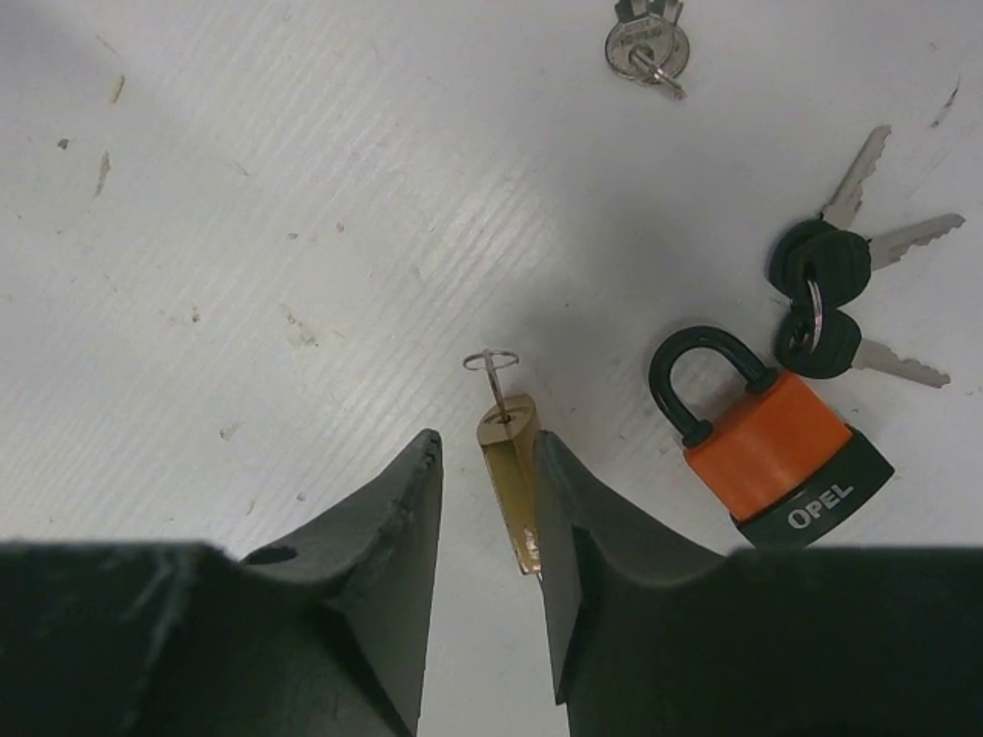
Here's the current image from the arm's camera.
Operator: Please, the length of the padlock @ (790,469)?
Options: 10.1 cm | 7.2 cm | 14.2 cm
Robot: 7.2 cm
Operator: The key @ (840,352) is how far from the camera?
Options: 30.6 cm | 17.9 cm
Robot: 17.9 cm
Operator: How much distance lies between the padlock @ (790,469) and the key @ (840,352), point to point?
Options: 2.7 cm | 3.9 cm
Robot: 3.9 cm
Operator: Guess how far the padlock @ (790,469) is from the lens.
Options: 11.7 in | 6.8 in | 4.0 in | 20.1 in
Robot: 6.8 in
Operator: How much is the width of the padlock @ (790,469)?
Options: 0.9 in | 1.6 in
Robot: 1.6 in
